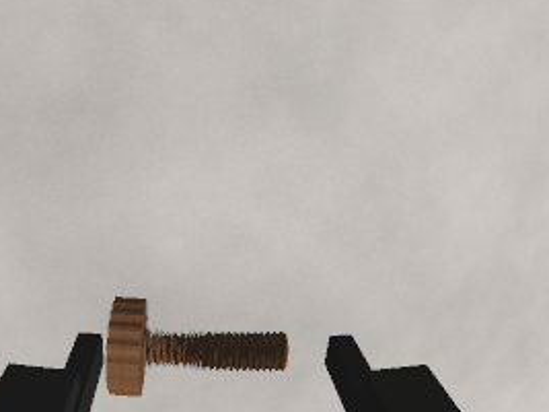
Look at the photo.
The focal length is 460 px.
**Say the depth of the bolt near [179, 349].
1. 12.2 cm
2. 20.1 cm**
1.

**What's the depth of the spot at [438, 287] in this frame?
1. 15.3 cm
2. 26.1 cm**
1.

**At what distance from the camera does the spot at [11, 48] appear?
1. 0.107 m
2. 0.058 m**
1.

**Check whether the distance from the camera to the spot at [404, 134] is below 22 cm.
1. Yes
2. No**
1.

